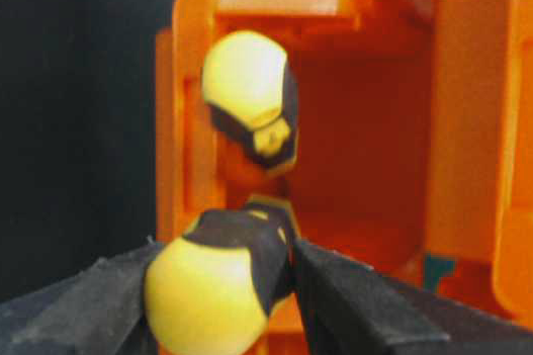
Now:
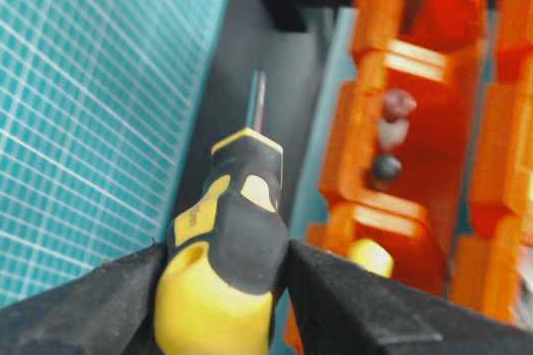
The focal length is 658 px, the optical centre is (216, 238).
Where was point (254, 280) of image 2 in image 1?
moved
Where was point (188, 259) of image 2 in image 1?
moved
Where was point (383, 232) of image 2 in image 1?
[288, 15]
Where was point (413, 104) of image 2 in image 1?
out of view
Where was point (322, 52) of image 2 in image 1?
out of view
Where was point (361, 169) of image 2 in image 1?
out of view
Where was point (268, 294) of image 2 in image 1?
moved
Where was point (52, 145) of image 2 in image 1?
out of view
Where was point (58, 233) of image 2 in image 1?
out of view
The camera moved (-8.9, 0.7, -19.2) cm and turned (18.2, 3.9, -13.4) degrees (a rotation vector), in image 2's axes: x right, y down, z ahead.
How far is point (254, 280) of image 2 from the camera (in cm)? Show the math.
Same point in image 1: it moved, so can't triangulate
Depth ≈ 13.6 cm
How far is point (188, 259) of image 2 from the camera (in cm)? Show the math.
Same point in image 1: it moved, so can't triangulate
Depth ≈ 14.2 cm
